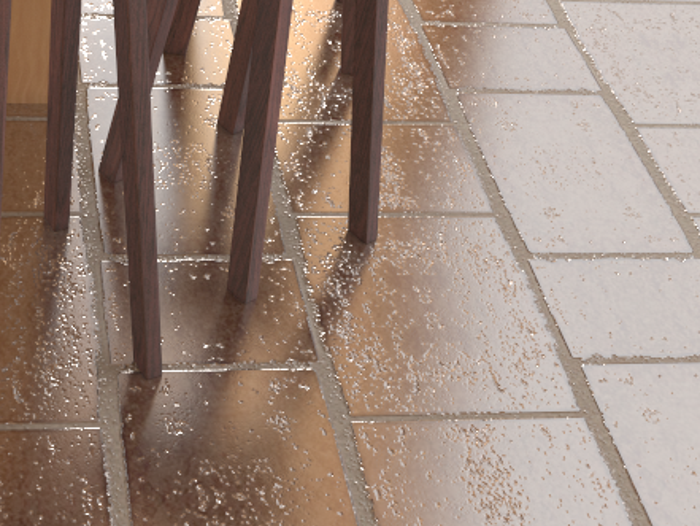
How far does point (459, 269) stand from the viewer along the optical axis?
2699 mm

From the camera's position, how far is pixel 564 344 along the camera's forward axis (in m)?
2.60

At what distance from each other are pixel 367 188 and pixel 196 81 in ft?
1.92

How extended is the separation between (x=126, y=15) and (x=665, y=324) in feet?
4.09

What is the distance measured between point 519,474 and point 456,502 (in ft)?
0.43

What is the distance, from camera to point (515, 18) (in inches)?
135

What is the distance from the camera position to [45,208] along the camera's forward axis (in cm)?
258

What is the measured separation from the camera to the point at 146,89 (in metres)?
2.02

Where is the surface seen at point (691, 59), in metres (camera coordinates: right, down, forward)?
(0.80, -0.48, 3.42)

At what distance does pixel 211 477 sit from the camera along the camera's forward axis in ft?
7.29

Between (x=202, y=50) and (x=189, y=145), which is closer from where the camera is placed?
(x=189, y=145)

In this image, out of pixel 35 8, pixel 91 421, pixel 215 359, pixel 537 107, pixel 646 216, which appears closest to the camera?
pixel 91 421

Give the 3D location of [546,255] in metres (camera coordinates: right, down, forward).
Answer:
(0.37, -0.02, 2.78)

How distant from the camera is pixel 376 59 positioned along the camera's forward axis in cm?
245

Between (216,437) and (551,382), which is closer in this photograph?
(216,437)

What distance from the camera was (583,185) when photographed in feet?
9.74

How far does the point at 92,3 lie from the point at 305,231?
2.85ft

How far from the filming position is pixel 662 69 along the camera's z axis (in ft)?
11.0

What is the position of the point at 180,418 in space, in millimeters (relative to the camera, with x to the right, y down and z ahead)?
(-276, 252, 2296)

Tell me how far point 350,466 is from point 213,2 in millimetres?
1384

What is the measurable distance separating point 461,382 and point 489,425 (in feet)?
0.33

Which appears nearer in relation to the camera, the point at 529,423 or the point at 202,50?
the point at 529,423

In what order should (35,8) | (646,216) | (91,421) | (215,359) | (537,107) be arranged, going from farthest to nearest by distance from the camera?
(537,107) → (646,216) → (35,8) → (215,359) → (91,421)
